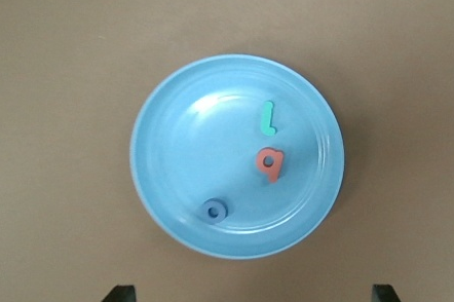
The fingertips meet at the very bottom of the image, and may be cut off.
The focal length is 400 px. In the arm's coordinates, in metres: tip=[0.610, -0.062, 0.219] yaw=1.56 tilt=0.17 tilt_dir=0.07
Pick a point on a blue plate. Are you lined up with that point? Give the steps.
Blue plate: pixel (237, 144)
Where the gripper would land: (266, 148)
Error right in the picture ≈ -0.027 m
Error up in the picture ≈ 0.004 m
Picture right, in the arm's axes = (cos(yaw), sin(yaw)) = (cos(1.56), sin(1.56)) = (0.011, 1.000)
Picture up, in the arm's axes = (-sin(yaw), cos(yaw)) = (-1.000, 0.011)
Move = error right · picture right + error up · picture up = -0.027 · (0.011, 1.000) + 0.004 · (-1.000, 0.011) = (-0.004, -0.027) m
Target = tip + move = (0.610, -0.062) + (-0.004, -0.027) = (0.606, -0.089) m
Length of the move = √((-0.004)² + (-0.027)²) = 0.027 m
Lined up (within 0.02 m)? 0.027 ≥ 0.02, so no
